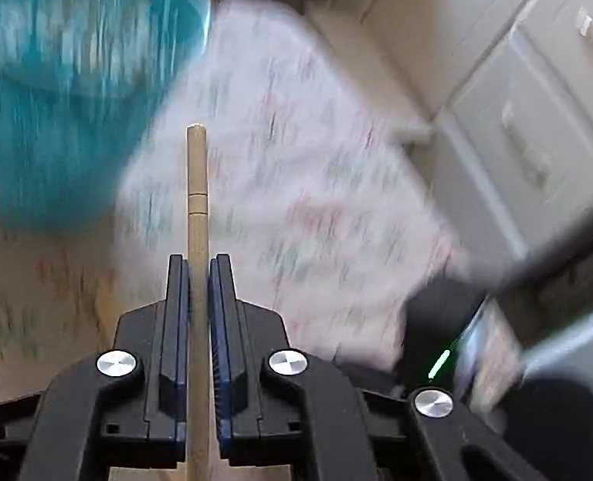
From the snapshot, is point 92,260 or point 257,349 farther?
point 92,260

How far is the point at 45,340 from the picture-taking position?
0.249m

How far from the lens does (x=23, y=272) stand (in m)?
0.259

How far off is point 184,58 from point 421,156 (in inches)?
32.40

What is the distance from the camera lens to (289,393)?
3.16 inches

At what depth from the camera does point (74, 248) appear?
28.6cm

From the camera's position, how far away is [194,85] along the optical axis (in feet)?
1.363

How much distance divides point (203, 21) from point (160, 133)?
0.554ft

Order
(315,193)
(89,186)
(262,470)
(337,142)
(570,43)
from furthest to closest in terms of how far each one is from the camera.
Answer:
1. (570,43)
2. (337,142)
3. (315,193)
4. (262,470)
5. (89,186)

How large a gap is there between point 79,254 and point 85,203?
0.042m

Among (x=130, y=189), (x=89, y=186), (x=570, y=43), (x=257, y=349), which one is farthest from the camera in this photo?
(x=570, y=43)

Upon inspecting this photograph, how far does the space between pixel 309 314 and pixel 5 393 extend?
21.5cm

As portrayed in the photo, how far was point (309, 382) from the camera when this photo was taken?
0.080m

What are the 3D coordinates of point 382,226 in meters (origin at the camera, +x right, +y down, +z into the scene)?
(0.080, -0.011, 0.438)

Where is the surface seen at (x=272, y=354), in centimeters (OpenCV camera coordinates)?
(-0.4, 2.1, 8.8)

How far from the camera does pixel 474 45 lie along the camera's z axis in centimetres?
81.8

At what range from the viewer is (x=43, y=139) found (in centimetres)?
19.3

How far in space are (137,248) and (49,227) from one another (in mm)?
62

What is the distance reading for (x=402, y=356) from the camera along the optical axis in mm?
205

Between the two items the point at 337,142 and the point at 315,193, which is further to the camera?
the point at 337,142

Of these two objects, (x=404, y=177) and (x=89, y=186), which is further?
(x=404, y=177)

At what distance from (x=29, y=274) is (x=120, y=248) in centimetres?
6.5

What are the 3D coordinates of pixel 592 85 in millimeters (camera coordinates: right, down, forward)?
(500, -216, 641)
